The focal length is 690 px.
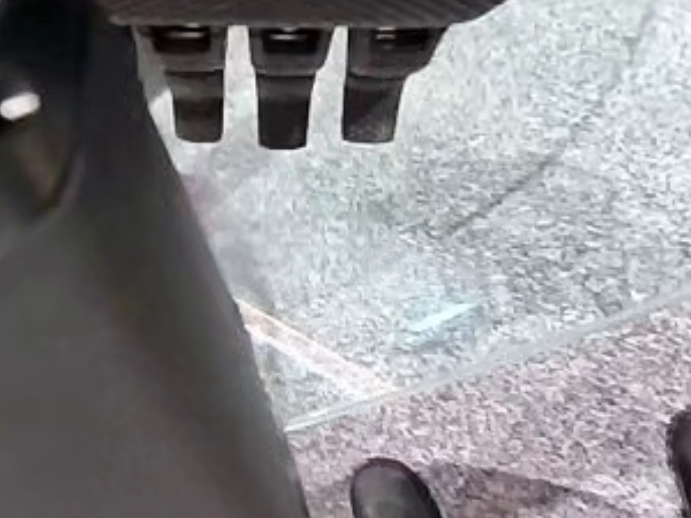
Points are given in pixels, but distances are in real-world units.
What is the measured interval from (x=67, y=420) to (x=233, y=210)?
0.64 m

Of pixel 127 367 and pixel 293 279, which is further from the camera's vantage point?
pixel 293 279

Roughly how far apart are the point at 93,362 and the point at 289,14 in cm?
5.1

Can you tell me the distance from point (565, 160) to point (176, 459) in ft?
1.86

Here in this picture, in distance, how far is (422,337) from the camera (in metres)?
0.64

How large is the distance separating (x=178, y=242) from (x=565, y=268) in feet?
1.83

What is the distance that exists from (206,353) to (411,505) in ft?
1.82

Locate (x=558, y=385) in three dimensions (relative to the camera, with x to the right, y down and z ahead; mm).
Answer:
(169, 100, 615)

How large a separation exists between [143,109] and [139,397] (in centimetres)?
4.0

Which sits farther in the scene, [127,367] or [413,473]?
[413,473]

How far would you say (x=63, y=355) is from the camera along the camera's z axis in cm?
8.5

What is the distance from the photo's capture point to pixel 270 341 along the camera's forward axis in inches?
27.25

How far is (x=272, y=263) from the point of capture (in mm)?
696

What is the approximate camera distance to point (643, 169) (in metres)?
0.61

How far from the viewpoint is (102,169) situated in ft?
0.26

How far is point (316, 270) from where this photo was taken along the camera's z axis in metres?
0.68

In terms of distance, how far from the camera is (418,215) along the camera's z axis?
650mm

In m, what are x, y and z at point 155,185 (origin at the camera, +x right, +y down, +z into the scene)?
(-0.025, -0.010, 0.090)

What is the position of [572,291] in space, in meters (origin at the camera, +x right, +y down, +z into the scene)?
(0.182, 0.023, 0.613)

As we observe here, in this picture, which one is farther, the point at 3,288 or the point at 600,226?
the point at 600,226

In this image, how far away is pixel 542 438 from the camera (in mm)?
617
